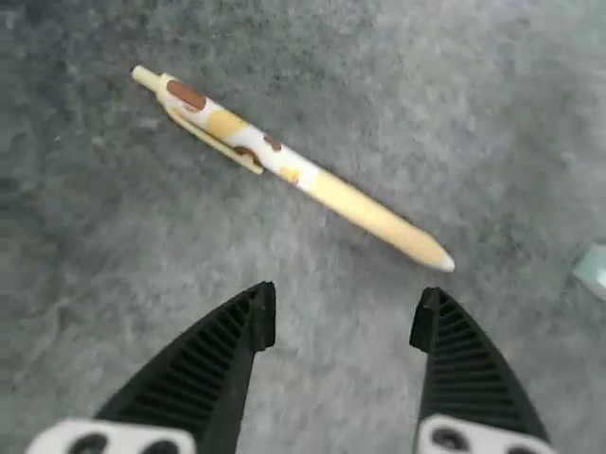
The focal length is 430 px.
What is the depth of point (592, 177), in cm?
18.9
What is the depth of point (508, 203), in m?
0.19
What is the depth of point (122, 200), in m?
0.17
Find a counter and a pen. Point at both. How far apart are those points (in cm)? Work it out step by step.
Counter: pixel (492, 85), depth ≈ 18.5 cm
Pen: pixel (284, 165), depth ≈ 17.2 cm
Difference in the image plane ≈ 9.6 cm
Depth difference = 18.5 - 17.2 = 1.3 cm
Distance = √(difference in the image plane² + depth difference²) = √(9.6² + 1.3²) = 9.7 cm
